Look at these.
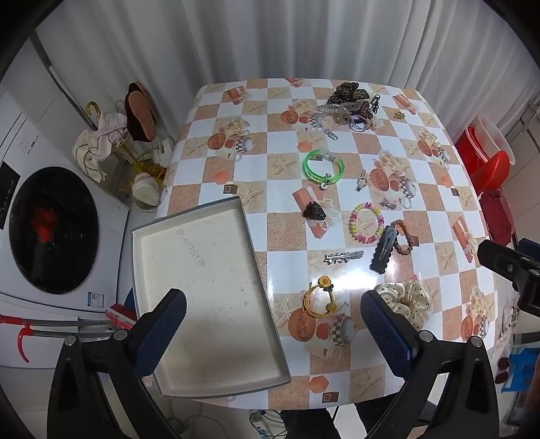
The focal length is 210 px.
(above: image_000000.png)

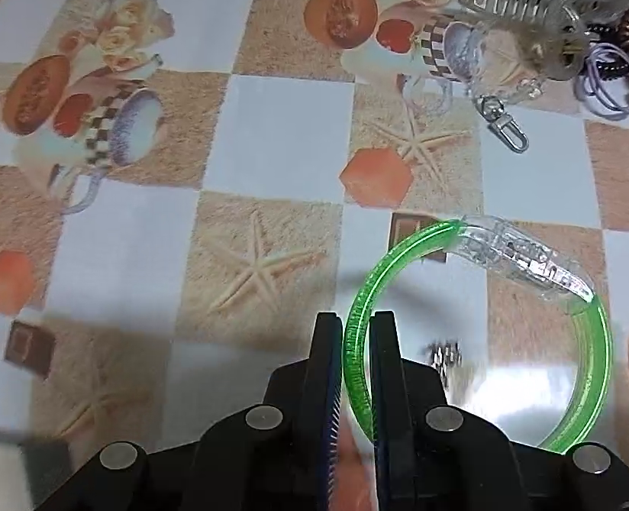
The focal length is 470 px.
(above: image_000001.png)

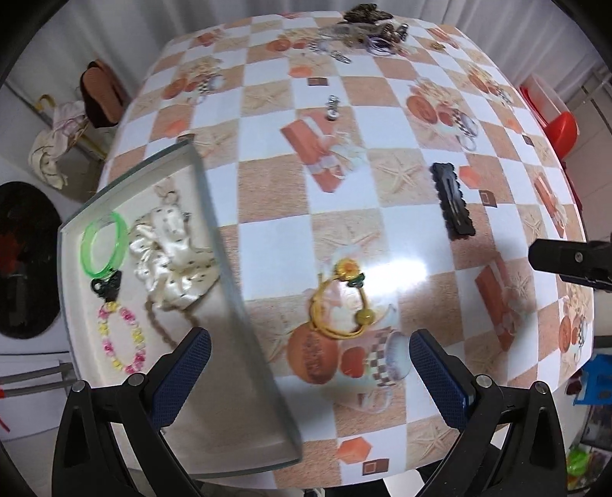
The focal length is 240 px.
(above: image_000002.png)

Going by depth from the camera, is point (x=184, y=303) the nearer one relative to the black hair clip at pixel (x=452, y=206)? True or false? True
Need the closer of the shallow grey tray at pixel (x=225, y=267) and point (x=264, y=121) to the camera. shallow grey tray at pixel (x=225, y=267)
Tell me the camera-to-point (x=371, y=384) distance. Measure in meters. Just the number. 0.169
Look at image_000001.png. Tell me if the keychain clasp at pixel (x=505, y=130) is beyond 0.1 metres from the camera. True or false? True
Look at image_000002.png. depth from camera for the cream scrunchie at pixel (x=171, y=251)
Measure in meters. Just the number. 0.141
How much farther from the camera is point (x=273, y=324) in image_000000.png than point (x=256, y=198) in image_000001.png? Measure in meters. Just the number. 0.074
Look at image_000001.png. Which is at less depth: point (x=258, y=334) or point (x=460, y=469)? point (x=460, y=469)
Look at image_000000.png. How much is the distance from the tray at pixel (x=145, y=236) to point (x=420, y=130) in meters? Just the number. 0.713
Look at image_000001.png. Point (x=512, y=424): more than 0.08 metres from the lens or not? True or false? True
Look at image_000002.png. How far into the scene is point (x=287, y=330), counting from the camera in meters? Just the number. 0.183
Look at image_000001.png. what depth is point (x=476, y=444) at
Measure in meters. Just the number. 0.071
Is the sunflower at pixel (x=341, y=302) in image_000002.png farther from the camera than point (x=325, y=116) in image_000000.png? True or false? False
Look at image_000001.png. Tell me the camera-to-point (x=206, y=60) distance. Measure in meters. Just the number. 0.227
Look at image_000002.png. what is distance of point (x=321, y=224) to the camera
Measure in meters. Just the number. 0.203
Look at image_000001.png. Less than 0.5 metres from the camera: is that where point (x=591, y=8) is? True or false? True
